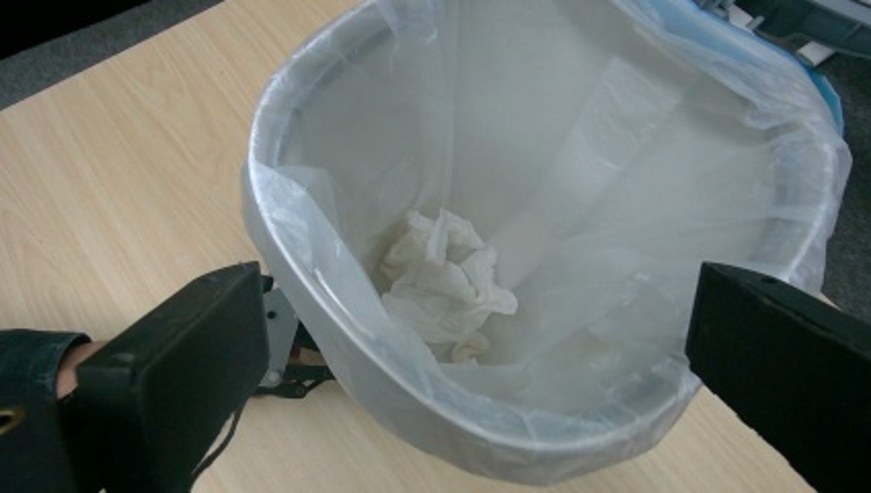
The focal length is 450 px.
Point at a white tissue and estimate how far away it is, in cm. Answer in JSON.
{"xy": [442, 296], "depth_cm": 34.4}
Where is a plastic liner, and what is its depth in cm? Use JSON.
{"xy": [602, 126], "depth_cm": 25.6}
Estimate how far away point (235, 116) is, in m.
0.451
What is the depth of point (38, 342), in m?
0.309
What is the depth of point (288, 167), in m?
0.170
